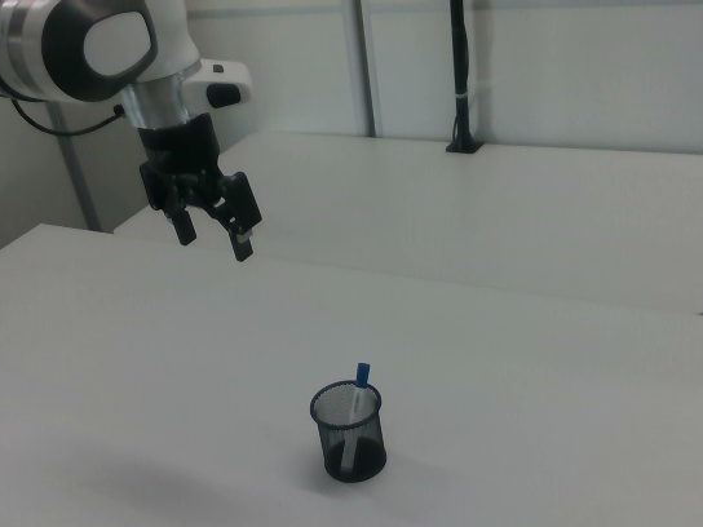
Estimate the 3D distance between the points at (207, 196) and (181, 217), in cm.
8.5
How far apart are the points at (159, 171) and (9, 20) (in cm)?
20.3
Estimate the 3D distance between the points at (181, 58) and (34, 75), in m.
0.14
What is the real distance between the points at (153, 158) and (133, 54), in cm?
14.1
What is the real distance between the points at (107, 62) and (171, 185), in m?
0.20
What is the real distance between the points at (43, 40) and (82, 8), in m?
0.04
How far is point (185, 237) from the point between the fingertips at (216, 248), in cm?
4.5
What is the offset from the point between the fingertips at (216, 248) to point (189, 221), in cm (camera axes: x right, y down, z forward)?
-3.4, -3.3, 1.5
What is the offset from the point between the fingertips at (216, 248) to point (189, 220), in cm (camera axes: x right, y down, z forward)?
-3.4, -3.4, 1.4
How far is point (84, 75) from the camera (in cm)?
65.9
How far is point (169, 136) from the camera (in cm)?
78.3
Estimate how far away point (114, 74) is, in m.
0.67
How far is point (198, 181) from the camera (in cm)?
83.1
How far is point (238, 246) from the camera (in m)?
0.86
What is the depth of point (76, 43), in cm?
64.4
